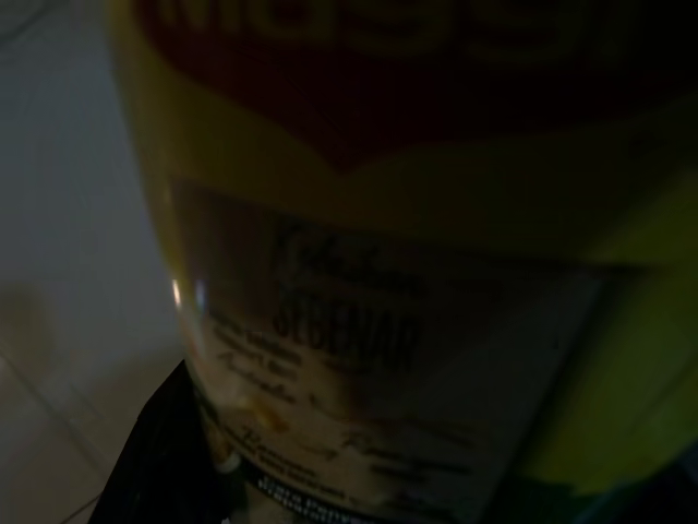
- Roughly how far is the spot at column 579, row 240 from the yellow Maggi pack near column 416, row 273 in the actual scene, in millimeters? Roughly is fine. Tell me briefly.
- Somewhere around 19mm.
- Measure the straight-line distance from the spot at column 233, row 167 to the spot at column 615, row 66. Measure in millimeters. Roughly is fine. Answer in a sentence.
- That's roughly 47mm.
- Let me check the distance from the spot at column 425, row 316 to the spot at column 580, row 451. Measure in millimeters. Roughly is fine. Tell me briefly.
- Roughly 29mm.
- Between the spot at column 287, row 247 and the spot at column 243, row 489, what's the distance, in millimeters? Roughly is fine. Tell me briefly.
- roughly 39mm
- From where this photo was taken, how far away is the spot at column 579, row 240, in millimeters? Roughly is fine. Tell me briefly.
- About 50mm.
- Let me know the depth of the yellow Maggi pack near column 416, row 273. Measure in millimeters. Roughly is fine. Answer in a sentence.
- The yellow Maggi pack near column 416, row 273 sits about 52mm away.
